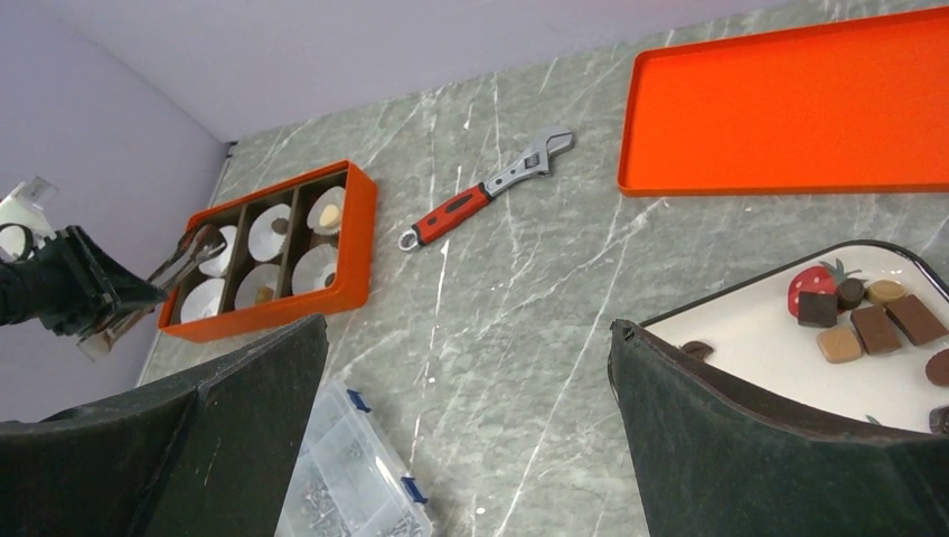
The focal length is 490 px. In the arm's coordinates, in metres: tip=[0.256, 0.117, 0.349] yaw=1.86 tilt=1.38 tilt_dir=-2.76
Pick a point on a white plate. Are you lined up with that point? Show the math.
White plate: at (877, 386)
Going straight down, the gripper lands at: (642, 456)
Error right in the picture ≈ 0.183 m
Error up in the picture ≈ 0.040 m
Picture right, in the arm's axes = (cos(yaw), sin(yaw)) = (cos(1.86), sin(1.86)) = (-0.285, 0.958)
Picture up, in the arm's axes = (-sin(yaw), cos(yaw)) = (-0.958, -0.285)
Move = error right × picture right + error up × picture up = 0.183 × (-0.285, 0.958) + 0.040 × (-0.958, -0.285) = (-0.090, 0.164) m
Target = tip + move = (0.256, 0.117) + (-0.090, 0.164) = (0.166, 0.281) m
Length of the move = √((-0.090)² + 0.164²) = 0.187 m
Lined up (within 0.02 m)? 0.187 ≥ 0.02, so no
